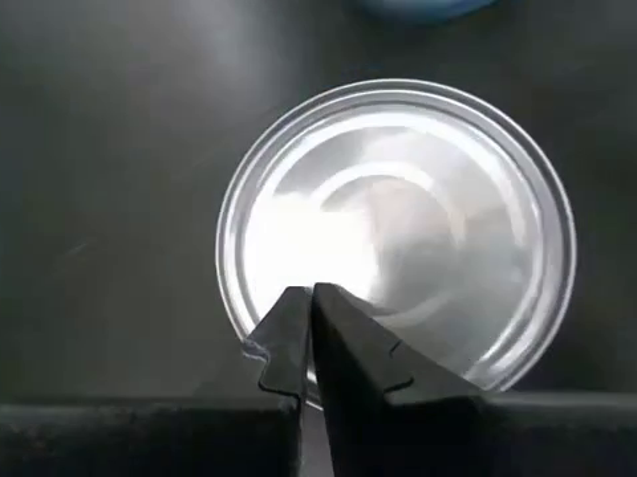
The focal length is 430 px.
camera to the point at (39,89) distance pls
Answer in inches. From the viewpoint of this photo, the point at (39,89) is 7 in away.
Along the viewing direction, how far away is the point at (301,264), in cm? The point at (301,264) is at a depth of 14 cm.
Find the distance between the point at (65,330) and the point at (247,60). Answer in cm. Taking depth into account, the point at (65,330) and the point at (247,60) are 13 cm apart.
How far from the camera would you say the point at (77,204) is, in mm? The depth of the point at (77,204) is 166 mm.
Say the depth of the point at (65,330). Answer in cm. Along the camera's viewing axis, the point at (65,330) is 16 cm out.
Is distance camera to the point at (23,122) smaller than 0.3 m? yep
